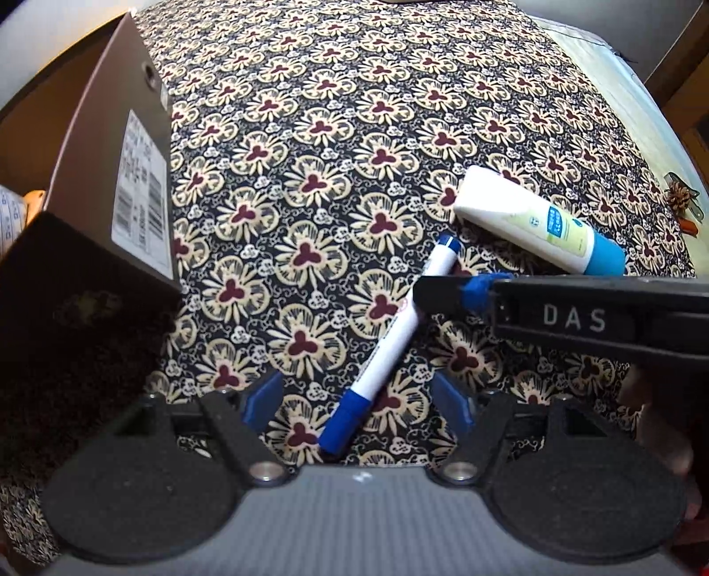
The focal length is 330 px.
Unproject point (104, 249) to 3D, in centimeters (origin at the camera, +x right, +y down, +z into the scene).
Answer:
(-11.1, -1.9, 10.8)

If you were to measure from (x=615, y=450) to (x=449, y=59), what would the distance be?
31.6cm

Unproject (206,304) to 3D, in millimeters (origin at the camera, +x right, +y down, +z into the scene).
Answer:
(-95, 6, 181)

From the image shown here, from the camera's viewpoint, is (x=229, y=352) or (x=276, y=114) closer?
(x=229, y=352)

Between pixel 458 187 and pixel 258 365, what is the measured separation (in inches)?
6.52

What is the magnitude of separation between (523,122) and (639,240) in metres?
0.137

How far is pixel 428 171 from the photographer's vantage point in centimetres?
20.4

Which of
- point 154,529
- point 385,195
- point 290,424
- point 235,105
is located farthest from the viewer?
point 235,105

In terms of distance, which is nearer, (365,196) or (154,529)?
(154,529)

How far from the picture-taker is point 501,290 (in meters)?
0.094

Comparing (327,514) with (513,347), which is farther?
(513,347)

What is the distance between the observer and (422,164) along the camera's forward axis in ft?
0.677

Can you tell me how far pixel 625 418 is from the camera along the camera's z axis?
0.163 metres

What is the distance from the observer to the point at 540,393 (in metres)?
0.170

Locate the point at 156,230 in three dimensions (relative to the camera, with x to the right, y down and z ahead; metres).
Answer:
(-0.122, -0.037, 0.162)

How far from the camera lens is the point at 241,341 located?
176 millimetres

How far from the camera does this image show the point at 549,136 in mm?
218

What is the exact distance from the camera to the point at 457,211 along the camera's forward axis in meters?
0.187

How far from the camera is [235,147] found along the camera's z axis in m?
0.211

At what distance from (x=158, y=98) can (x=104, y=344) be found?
7.54 inches

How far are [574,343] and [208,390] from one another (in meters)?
0.178

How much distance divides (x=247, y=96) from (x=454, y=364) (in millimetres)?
255

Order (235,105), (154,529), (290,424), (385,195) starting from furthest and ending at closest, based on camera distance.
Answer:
(235,105)
(385,195)
(290,424)
(154,529)
